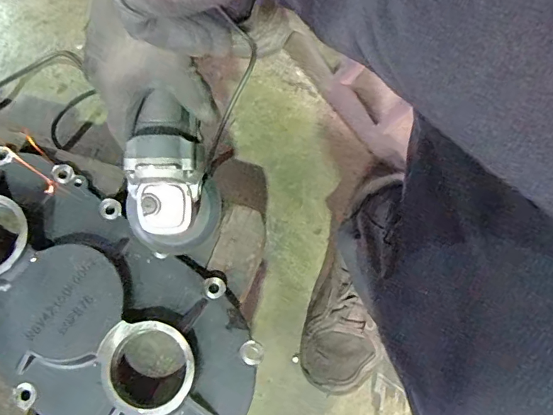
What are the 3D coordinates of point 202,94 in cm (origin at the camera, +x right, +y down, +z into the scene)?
(-6.4, -9.5, 39.7)

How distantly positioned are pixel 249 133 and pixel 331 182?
0.456 ft

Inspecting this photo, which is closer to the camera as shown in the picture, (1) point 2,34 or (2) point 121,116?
(2) point 121,116

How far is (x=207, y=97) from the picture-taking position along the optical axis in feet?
1.316

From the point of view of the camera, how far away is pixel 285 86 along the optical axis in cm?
71.0

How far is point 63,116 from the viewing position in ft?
2.182

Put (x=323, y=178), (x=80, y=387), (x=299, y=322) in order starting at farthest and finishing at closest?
(x=323, y=178) → (x=299, y=322) → (x=80, y=387)

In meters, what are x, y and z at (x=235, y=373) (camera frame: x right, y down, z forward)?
(-0.040, 0.161, 0.440)

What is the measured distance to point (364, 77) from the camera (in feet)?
2.256

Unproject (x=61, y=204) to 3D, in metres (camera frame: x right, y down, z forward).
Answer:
(-0.230, -0.002, 0.482)

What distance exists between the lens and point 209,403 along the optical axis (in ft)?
1.400

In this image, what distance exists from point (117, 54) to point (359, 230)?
30.6 centimetres

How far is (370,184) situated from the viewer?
0.583 m

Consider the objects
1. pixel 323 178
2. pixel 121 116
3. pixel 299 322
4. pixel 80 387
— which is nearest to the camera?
pixel 121 116

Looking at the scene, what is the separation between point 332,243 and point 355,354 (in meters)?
0.156

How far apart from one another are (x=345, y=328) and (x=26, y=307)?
348 mm

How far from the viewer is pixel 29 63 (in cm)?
70.5

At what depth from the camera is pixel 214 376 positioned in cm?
43.6

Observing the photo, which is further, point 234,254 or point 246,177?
point 246,177

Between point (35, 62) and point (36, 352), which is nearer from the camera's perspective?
point (36, 352)

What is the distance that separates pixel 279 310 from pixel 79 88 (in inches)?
17.30

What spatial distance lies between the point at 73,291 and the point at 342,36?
36.4 cm

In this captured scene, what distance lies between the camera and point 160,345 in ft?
1.504
